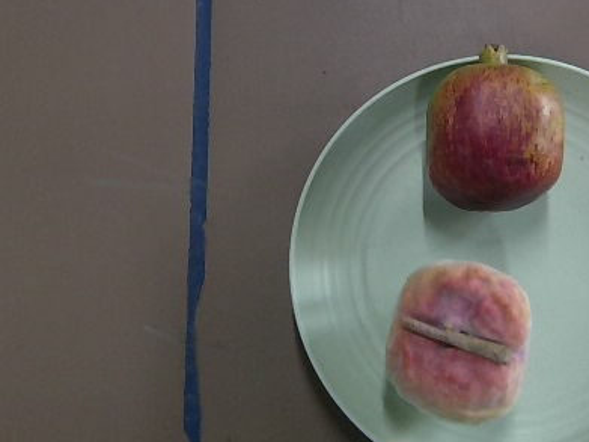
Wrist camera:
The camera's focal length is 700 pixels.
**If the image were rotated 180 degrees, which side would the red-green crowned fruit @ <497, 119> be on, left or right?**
left

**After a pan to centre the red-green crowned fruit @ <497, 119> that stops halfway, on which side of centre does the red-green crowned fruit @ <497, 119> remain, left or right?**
right

